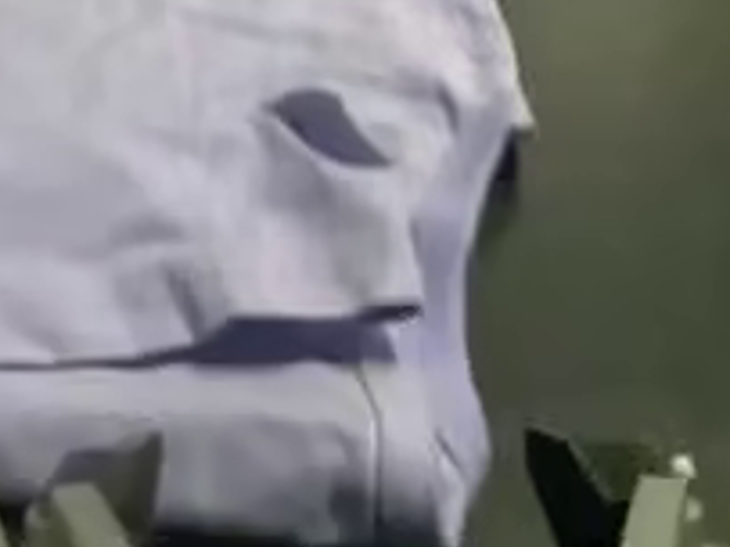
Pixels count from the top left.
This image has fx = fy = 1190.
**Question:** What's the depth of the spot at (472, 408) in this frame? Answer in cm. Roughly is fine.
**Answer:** about 27 centimeters

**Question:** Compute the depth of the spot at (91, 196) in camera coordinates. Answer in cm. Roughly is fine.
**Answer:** about 31 centimeters

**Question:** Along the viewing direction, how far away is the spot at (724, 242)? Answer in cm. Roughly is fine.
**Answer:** about 34 centimeters

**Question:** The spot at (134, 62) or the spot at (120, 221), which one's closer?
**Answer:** the spot at (120, 221)

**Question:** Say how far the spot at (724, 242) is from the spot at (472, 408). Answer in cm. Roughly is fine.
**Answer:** about 11 centimeters

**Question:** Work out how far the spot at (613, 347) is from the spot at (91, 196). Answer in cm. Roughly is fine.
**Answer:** about 14 centimeters

